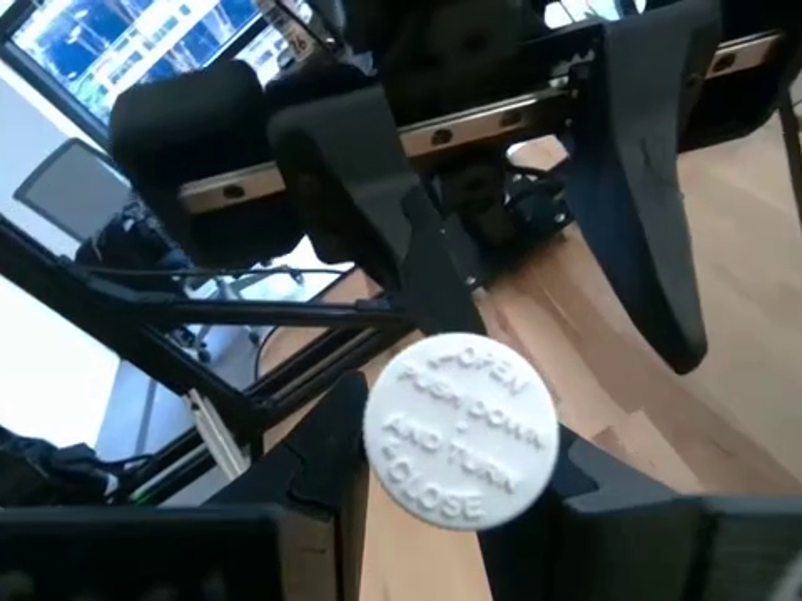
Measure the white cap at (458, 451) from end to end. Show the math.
Actual size ≈ 2.3 cm
Edges: (454, 528), (466, 334)
Apparent size = √((466 - 454)² + (528 - 334)²) = 194 px
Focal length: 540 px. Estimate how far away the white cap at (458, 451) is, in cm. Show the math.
Depth = focal length · actual size / apparent size = 540 · 2.3 / 194 = 6.4 cm
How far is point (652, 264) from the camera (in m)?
0.112
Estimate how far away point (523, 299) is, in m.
0.530
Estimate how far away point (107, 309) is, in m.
0.525
